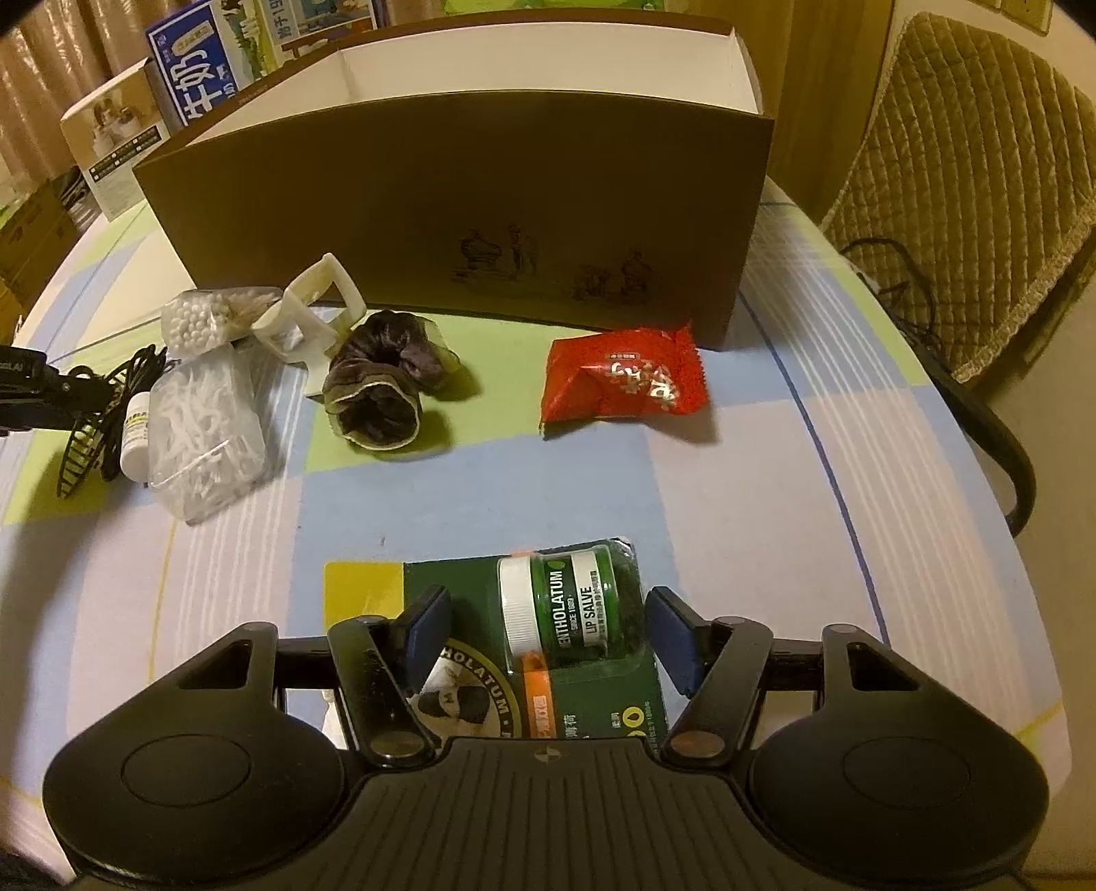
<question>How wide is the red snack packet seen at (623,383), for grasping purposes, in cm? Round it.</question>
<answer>4 centimeters</answer>
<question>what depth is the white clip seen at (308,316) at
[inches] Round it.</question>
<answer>7 inches</answer>
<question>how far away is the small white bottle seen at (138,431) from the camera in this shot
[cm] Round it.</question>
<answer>20 centimeters</answer>
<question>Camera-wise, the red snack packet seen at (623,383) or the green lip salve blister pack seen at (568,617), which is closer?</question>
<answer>The green lip salve blister pack</answer>
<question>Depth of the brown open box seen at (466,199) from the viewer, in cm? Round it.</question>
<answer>19 centimeters</answer>
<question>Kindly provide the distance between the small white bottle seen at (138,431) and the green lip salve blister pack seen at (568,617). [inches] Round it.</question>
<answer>9 inches</answer>
